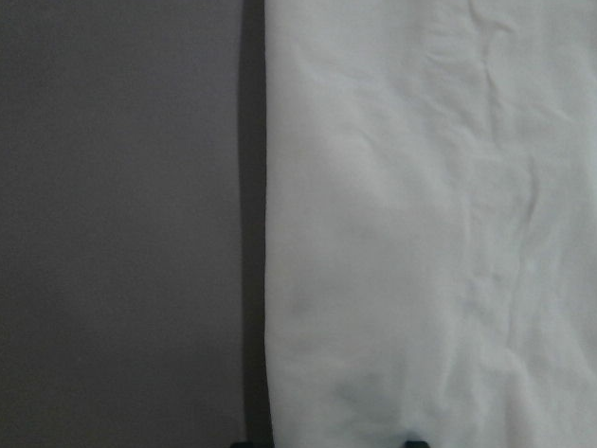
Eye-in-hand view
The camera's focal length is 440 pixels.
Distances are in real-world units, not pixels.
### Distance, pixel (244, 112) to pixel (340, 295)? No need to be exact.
8 centimetres

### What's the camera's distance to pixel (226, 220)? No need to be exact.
16 centimetres

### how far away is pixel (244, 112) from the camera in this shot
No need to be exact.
16 centimetres

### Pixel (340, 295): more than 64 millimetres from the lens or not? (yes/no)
yes

